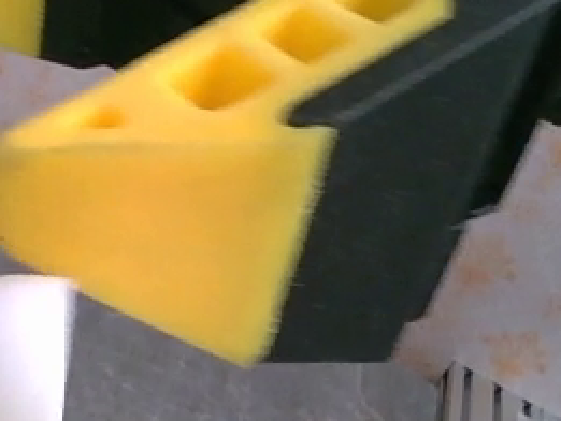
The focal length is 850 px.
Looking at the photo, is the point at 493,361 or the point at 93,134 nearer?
the point at 93,134

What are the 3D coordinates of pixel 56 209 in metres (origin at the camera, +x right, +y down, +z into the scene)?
(-0.026, 0.000, 0.096)

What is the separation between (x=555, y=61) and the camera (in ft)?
0.419

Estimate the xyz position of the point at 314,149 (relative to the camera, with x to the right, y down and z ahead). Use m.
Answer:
(0.003, -0.006, 0.093)

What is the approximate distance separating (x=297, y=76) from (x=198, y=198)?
0.70 inches

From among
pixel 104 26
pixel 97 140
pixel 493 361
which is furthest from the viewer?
pixel 493 361

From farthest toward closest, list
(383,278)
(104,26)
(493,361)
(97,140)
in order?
(493,361), (104,26), (383,278), (97,140)

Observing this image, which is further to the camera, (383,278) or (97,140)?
(383,278)

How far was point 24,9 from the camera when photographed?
0.188 meters

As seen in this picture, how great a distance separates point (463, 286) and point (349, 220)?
26.98 inches

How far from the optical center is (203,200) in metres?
0.095

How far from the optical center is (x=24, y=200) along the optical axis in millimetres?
96

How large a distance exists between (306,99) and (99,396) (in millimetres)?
469

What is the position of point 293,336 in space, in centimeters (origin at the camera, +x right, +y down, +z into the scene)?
(0.2, 1.6, 11.0)

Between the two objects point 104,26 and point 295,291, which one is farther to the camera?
point 104,26

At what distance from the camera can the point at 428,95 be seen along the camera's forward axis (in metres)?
0.100

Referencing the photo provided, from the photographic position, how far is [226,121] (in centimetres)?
9.5

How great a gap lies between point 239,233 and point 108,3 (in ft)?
0.406

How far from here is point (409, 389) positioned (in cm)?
72.1

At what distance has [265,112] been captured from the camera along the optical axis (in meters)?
0.095

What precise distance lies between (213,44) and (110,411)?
0.454 meters

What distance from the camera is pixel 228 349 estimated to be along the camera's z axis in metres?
0.106

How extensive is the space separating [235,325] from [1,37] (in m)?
0.113
